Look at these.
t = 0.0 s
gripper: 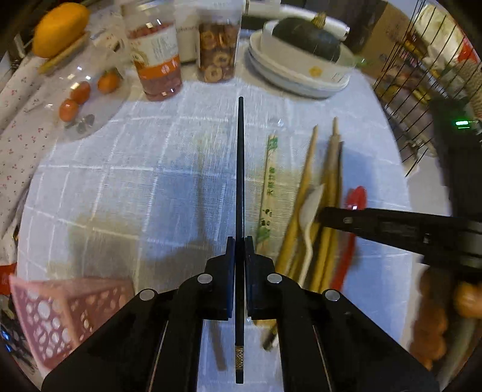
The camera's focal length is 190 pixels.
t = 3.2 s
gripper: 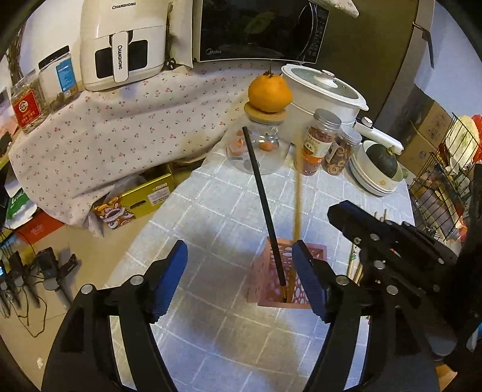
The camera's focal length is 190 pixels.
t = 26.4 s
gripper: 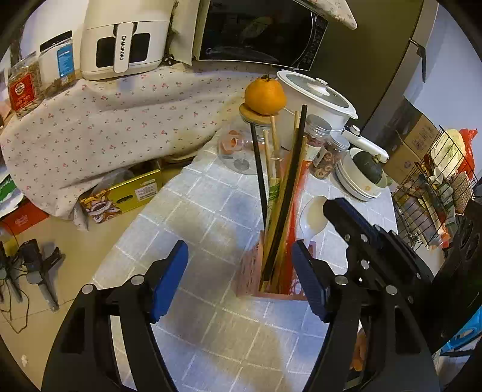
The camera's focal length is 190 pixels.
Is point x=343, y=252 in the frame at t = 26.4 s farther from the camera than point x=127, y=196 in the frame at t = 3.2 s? Nope.
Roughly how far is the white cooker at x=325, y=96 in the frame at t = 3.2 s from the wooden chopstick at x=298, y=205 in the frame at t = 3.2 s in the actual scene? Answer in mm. 237 mm.
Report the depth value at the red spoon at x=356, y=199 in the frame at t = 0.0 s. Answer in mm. 186 mm.
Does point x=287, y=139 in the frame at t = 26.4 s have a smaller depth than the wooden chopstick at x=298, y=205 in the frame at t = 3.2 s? Nope.
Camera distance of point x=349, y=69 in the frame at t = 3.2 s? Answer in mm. 523 mm.
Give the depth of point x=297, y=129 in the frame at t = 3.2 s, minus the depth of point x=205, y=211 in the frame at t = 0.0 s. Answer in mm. 240 mm.
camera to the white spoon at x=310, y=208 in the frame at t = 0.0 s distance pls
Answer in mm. 172 mm.
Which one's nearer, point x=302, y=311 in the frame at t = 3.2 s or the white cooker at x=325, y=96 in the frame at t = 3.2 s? Point x=302, y=311 in the frame at t = 3.2 s.
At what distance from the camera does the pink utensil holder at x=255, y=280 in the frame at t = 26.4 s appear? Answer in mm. 179 mm.
